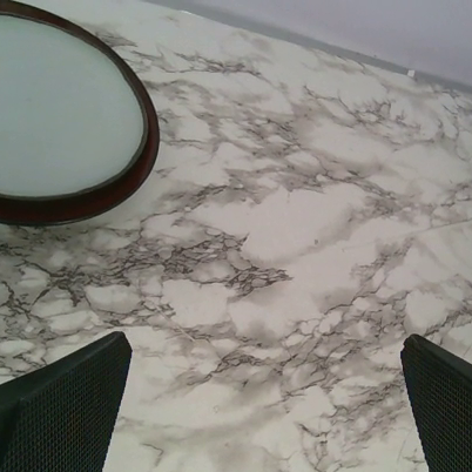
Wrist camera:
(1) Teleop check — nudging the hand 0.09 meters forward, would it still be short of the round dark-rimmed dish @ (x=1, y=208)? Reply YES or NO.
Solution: YES
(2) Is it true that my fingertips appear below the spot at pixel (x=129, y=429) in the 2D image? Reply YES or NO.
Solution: NO
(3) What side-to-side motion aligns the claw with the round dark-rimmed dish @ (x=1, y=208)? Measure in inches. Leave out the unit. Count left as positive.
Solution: 6.8
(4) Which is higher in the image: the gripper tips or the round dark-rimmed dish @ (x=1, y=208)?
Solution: the round dark-rimmed dish @ (x=1, y=208)
